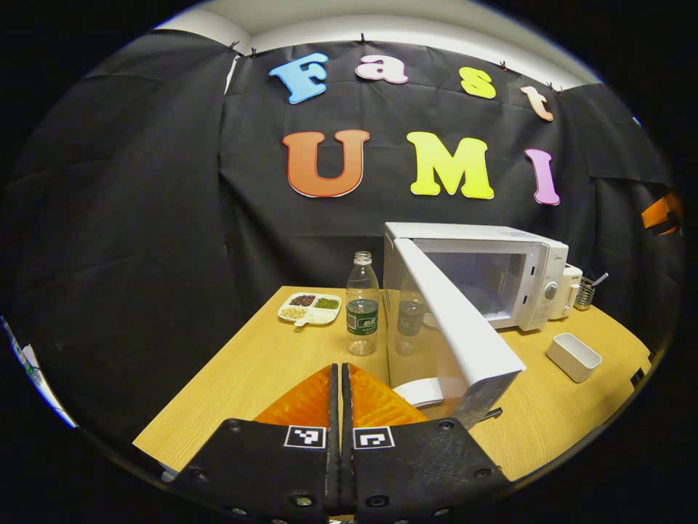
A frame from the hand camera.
How much farther from the camera is the surface at column 537, row 275 than the surface at column 217, row 394, in m? Roughly is fine.
Answer:
By about 0.10 m.
If you measured from the camera, how much farther would the surface at column 234, row 344 be than the surface at column 435, row 389, in m? Roughly is fine.
Answer:
Something like 0.32 m.
Relative to the camera, is the surface at column 499, row 415 nearer than the surface at column 302, row 273? Reply YES or NO.
Answer:
YES
So how far away from us is the surface at column 305, row 421 in this picture, in m? Roughly is fine.
Answer:
It's 0.08 m away.
